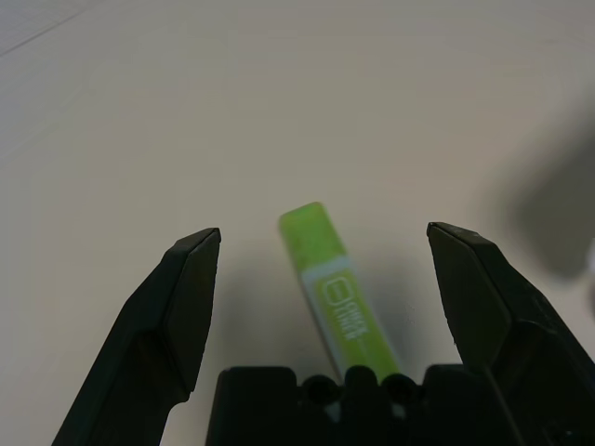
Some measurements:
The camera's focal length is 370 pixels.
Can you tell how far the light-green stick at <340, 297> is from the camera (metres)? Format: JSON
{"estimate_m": 0.163}
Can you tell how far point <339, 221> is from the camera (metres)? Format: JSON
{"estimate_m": 0.187}
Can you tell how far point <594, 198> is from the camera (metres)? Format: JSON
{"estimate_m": 0.180}
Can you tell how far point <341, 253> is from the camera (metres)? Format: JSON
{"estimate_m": 0.173}
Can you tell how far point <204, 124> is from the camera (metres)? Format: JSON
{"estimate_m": 0.233}
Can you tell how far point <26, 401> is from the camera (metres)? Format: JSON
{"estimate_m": 0.160}
